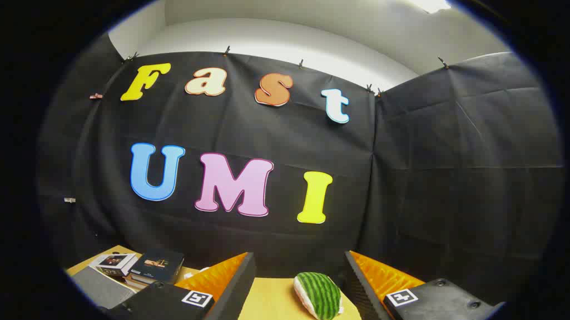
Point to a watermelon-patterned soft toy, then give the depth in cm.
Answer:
(319, 295), 39.3 cm

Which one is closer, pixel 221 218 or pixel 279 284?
pixel 279 284

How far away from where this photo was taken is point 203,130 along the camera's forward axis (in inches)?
34.53

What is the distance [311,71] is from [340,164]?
77.5cm

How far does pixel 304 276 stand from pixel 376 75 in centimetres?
192.9

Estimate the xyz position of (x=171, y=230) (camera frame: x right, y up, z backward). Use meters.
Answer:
(-0.592, -0.382, -0.726)

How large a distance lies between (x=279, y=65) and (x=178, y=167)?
94.4 cm

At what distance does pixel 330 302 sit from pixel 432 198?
707mm

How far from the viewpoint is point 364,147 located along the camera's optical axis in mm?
1135

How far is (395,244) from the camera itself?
75.8 cm

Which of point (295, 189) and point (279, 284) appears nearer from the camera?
point (279, 284)

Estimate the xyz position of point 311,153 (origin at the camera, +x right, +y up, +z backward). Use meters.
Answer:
(0.145, 0.046, -1.012)

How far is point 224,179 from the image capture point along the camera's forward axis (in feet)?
2.816

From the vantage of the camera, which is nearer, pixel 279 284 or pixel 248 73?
pixel 279 284

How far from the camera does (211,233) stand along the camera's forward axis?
781 mm

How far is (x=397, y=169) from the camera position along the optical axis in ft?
3.031

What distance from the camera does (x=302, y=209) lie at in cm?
92.9

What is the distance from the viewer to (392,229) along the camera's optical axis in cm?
81.4

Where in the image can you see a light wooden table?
[270,317]
